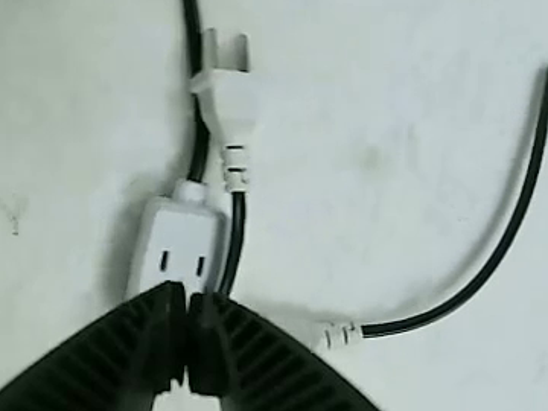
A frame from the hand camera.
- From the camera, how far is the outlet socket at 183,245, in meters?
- roughly 0.234m
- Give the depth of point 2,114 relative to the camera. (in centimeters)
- roughly 23.0cm
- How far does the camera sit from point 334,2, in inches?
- roughly 9.8in
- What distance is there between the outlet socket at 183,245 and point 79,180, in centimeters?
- roughly 4.4cm
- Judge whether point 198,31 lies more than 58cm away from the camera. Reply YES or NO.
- NO
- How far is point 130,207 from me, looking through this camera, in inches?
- roughly 9.6in
